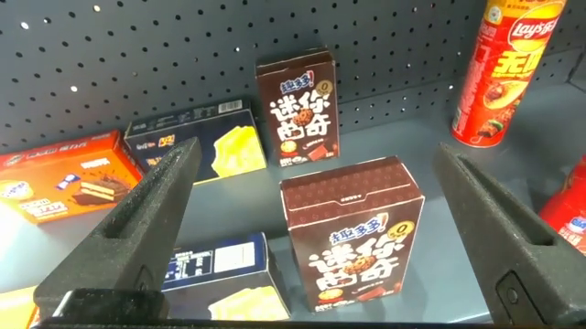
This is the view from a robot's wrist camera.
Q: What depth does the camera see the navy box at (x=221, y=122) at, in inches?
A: About 14.9 inches
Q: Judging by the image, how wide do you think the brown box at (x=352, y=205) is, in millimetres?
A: About 89 millimetres
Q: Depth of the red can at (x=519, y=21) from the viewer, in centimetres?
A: About 30.0 centimetres
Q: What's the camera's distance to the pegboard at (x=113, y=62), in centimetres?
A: About 33.9 centimetres
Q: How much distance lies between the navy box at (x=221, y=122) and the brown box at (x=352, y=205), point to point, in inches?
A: About 9.4 inches
